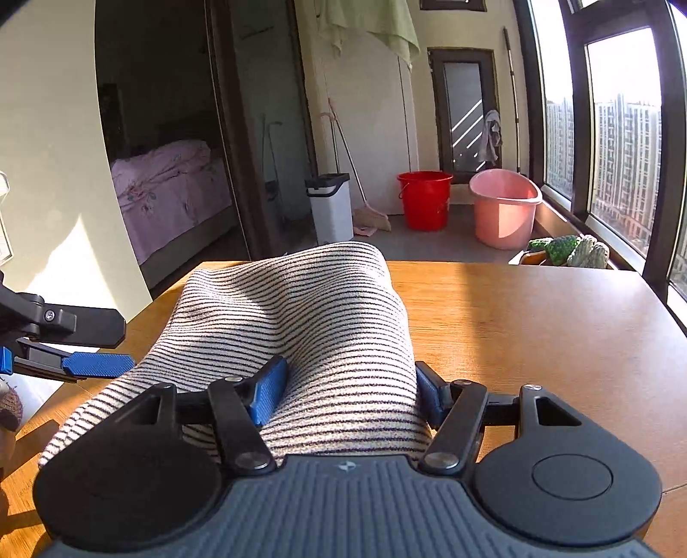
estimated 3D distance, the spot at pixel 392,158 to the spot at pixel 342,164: 0.34 m.
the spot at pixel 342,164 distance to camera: 1.97 m.
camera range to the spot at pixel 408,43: 1.33 m.
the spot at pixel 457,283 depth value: 0.31 m.
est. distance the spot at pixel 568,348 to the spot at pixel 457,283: 0.13 m.
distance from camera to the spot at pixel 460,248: 1.66 m.
